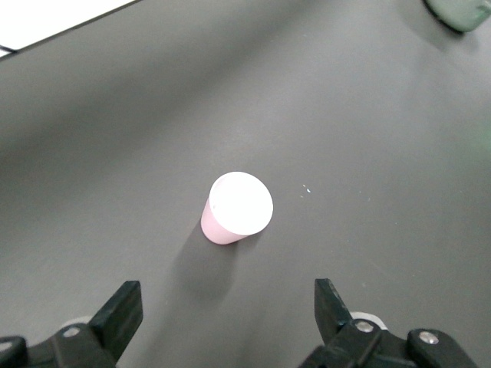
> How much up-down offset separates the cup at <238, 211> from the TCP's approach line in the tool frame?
Aligning the fingers with the cup at <238, 211>, as seen in the wrist camera, takes a vertical move of 0.021m up.
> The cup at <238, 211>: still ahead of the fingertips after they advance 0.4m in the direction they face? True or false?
false
